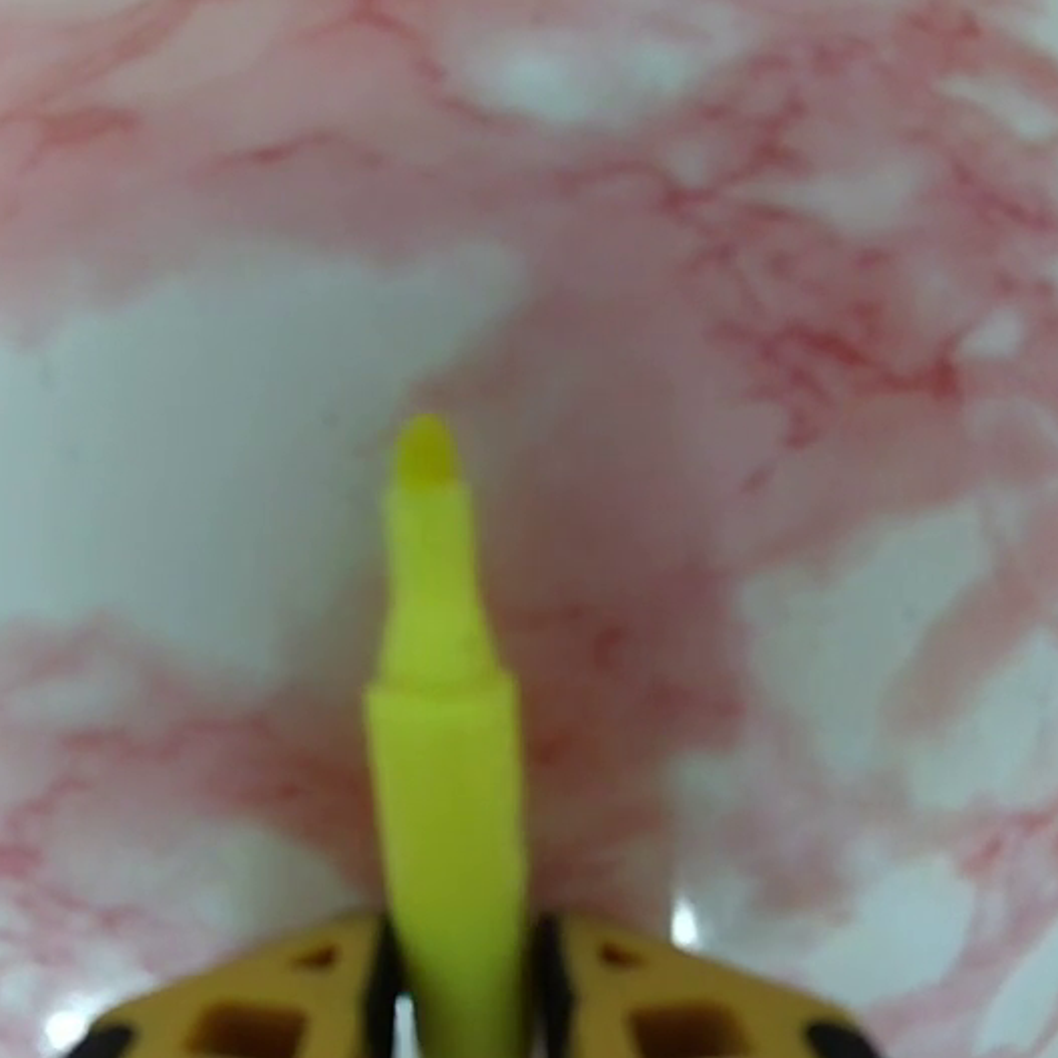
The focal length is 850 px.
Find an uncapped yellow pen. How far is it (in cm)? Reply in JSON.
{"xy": [442, 767], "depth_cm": 7.6}
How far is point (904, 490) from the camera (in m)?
0.09
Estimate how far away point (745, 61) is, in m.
0.08
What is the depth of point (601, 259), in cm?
8.5
